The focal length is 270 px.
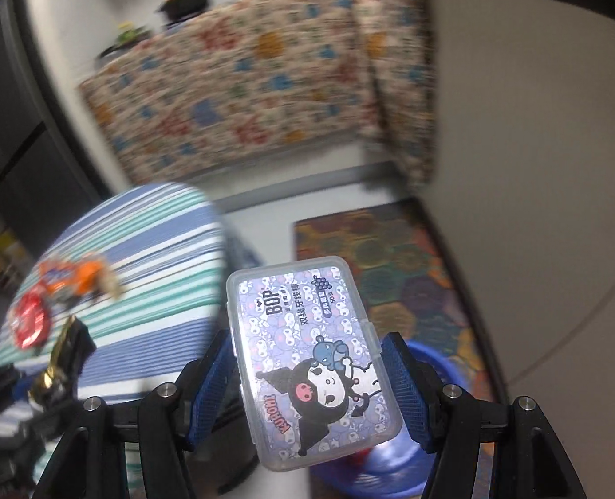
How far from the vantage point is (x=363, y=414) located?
0.080 metres

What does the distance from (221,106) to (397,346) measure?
3.013 ft

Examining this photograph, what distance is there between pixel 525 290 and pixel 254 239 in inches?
35.14

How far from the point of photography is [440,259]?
0.793 meters

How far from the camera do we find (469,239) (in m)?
0.558

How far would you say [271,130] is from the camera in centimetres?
87.8

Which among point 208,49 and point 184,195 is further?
point 208,49

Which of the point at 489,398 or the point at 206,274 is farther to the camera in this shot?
the point at 489,398

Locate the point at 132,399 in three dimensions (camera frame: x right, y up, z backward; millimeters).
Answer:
(-174, -145, -201)

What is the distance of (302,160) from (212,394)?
101.2 cm

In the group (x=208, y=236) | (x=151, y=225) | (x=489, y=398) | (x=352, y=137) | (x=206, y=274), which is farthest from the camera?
(x=352, y=137)

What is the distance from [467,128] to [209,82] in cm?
74.1

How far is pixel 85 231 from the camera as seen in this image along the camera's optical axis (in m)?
0.477

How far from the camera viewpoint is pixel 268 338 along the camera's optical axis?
0.284 feet

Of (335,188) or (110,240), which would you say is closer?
(110,240)

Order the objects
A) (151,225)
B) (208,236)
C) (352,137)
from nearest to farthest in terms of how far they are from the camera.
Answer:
(208,236) → (151,225) → (352,137)

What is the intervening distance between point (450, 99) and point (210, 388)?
2.048ft

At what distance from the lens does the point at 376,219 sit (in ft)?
3.185

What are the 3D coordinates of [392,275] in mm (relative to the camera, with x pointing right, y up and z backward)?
(256, -76, -798)

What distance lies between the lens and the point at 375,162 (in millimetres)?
1039

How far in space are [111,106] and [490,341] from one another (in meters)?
1.350

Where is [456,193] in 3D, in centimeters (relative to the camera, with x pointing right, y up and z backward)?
(35.1, 13.6, -57.2)

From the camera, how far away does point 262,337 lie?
8.6 cm
